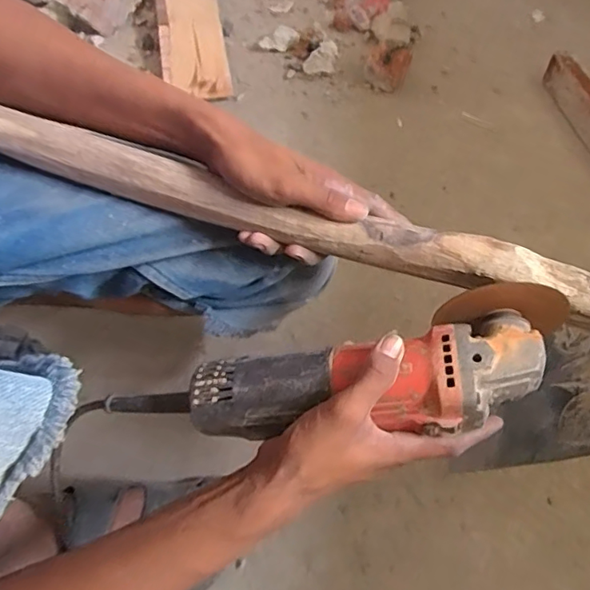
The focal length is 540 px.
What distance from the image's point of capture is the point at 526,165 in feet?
2.41

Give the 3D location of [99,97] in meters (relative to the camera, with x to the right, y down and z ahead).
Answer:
(-0.137, -0.145, 0.423)

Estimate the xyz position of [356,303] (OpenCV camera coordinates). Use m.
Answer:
(0.083, 0.010, 0.684)

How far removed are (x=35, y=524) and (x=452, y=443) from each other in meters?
0.37

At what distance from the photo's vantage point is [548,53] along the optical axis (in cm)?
85.5

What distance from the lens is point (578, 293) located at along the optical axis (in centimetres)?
36.9

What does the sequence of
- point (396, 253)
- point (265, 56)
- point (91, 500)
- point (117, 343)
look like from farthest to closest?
point (265, 56), point (117, 343), point (91, 500), point (396, 253)

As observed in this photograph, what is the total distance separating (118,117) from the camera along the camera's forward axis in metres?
0.43

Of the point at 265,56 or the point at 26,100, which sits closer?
the point at 26,100

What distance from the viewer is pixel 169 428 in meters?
0.63

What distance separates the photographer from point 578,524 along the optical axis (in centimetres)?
51.5

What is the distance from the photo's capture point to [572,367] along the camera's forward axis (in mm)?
474

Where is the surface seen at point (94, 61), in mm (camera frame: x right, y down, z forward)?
(-142, -173, 427)

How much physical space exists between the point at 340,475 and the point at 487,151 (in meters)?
0.59

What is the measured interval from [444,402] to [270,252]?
0.587 ft

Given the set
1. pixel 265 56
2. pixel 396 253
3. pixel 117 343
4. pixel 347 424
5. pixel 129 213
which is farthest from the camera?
pixel 265 56

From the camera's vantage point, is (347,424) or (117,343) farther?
(117,343)

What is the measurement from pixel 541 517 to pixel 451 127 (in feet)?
1.83

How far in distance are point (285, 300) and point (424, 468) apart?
0.24 metres

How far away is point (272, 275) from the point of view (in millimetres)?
468

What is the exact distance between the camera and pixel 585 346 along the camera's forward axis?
47.2 centimetres

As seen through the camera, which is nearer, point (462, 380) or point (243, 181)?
point (462, 380)

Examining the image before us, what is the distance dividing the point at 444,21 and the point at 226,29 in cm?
39.0
